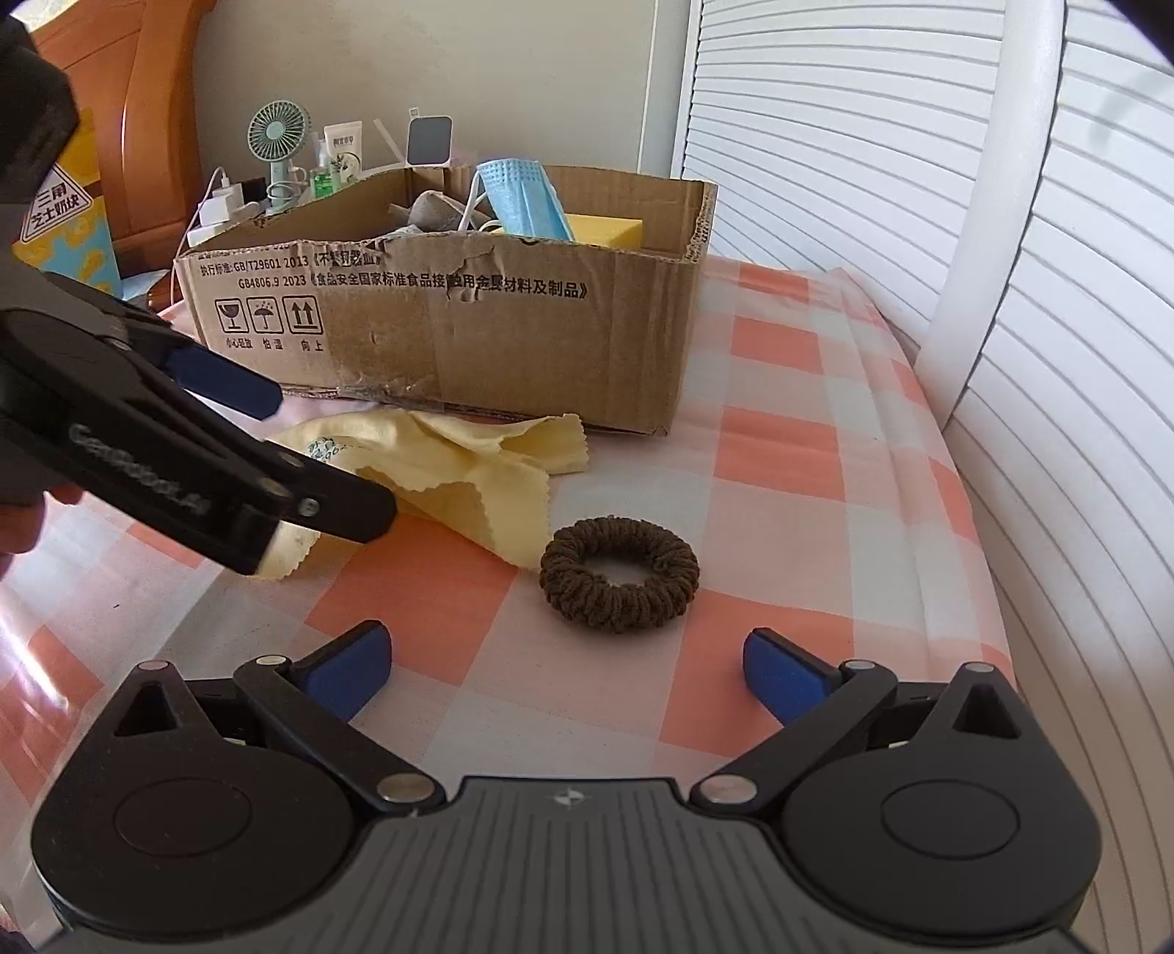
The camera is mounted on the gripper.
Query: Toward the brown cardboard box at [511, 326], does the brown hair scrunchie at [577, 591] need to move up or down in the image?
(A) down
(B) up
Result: B
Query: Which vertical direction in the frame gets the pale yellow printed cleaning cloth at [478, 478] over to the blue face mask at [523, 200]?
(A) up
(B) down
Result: A
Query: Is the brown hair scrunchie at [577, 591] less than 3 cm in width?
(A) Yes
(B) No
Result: B
